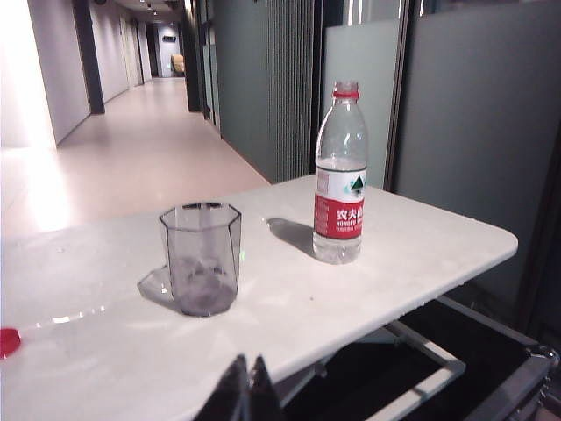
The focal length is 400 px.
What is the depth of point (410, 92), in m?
1.677
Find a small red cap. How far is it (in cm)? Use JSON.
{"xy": [8, 341], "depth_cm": 36.4}
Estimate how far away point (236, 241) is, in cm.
40.6
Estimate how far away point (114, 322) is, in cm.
41.0
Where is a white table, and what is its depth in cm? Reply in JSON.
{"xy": [422, 238], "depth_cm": 59.9}
